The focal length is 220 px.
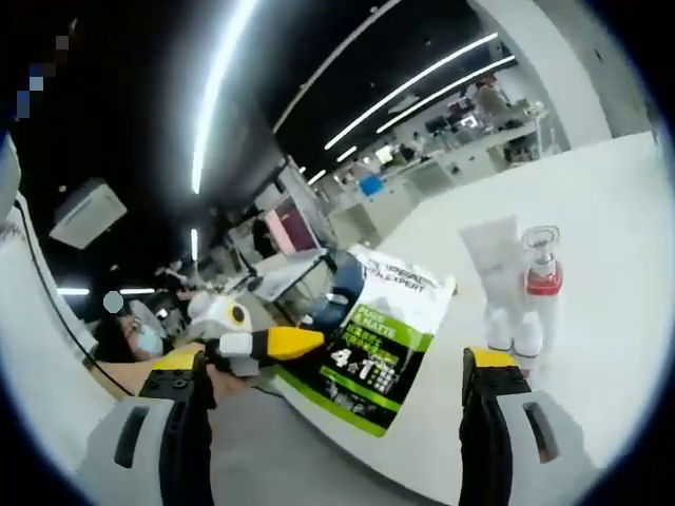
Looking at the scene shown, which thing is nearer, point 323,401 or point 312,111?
point 323,401

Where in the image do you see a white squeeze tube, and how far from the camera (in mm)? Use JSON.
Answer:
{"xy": [494, 277], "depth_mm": 176}

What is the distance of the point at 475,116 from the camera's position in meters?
3.136

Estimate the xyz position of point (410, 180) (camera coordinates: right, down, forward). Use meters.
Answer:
(0.779, -0.745, 2.090)

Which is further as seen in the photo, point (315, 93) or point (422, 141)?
point (422, 141)

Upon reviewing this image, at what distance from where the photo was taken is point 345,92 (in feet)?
10.600

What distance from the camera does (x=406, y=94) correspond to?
3.714m

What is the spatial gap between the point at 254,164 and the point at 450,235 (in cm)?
66.4

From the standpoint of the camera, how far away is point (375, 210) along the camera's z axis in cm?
297.4

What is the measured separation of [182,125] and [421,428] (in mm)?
2907

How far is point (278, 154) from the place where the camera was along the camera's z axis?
22.11 inches

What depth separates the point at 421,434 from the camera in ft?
0.609

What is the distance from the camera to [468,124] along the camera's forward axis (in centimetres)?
320.7

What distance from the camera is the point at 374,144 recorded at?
4.702m

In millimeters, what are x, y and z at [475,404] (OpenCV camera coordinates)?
(54, 58, 58)

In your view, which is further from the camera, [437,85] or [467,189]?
[437,85]

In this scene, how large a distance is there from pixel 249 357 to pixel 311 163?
537.0 cm

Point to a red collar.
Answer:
(541, 284)
